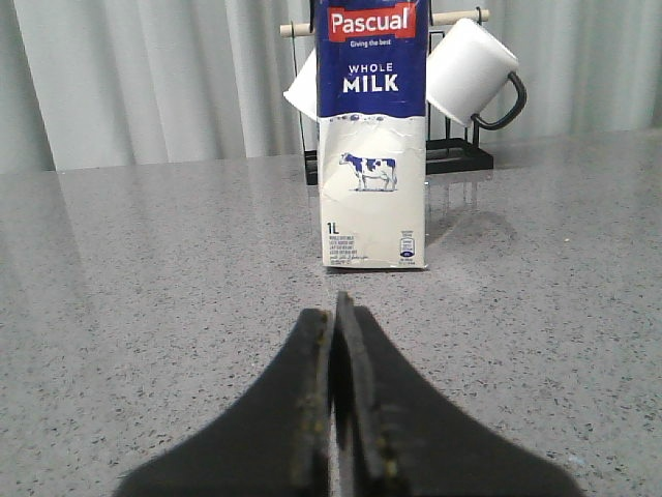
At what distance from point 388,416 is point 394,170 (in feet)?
0.913

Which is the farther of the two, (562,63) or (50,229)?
(562,63)

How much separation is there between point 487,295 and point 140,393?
21.3 centimetres

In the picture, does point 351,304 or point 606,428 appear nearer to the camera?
point 351,304

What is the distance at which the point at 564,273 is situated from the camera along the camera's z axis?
0.348 metres

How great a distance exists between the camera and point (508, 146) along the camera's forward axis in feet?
2.351

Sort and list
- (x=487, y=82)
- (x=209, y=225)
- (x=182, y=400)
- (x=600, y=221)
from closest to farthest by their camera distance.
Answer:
1. (x=182, y=400)
2. (x=600, y=221)
3. (x=209, y=225)
4. (x=487, y=82)

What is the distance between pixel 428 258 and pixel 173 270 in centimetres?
20.2

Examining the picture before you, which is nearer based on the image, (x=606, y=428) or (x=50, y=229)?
(x=606, y=428)

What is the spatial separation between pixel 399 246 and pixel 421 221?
0.079 ft

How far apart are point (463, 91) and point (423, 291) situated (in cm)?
29.6

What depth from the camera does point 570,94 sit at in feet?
2.505

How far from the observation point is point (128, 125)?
78.2 cm

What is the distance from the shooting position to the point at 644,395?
9.15 inches

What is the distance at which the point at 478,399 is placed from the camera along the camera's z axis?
23.9cm

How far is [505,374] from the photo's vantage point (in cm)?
25.4

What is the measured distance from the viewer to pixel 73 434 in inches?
9.37

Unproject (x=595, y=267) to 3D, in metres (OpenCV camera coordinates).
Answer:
(0.182, 0.029, 0.353)

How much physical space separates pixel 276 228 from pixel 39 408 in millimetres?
256

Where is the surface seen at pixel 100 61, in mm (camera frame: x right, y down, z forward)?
(-334, -237, 740)

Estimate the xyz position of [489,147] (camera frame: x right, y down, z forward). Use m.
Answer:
(0.226, -0.111, 0.727)

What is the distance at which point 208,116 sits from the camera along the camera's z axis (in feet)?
2.530

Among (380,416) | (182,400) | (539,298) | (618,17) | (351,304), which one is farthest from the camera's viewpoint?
(618,17)
